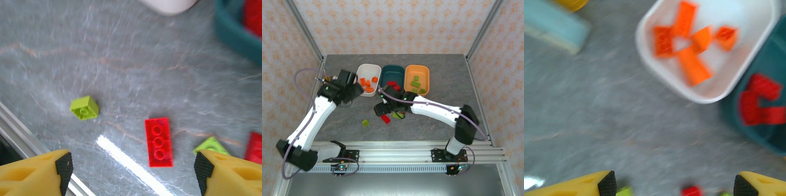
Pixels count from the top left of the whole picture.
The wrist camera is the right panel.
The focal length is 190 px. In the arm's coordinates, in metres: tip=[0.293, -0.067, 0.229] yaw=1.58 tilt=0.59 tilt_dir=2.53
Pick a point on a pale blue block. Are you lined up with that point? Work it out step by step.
Pale blue block: pixel (552, 26)
Spot straight below the gripper: (627, 136)
Offset right in the image ~ -0.095 m
Offset up in the image ~ 0.146 m
Image right, in the arm's axes = (cos(yaw), sin(yaw)) = (cos(1.58), sin(1.58)) = (-0.009, 1.000)
Image up, in the arm's axes = (-sin(yaw), cos(yaw)) = (-1.000, -0.009)
Move = offset right * image right + offset up * image up = -0.095 * (-0.009, 1.000) + 0.146 * (-1.000, -0.009) = (-0.145, -0.096) m
Goal = tip + move = (0.293, -0.067) + (-0.145, -0.096) = (0.148, -0.163) m
Length of the move = sqrt((-0.145)**2 + (-0.096)**2) = 0.174 m
Lined up (within 0.02 m)? 0.174 >= 0.02, so no
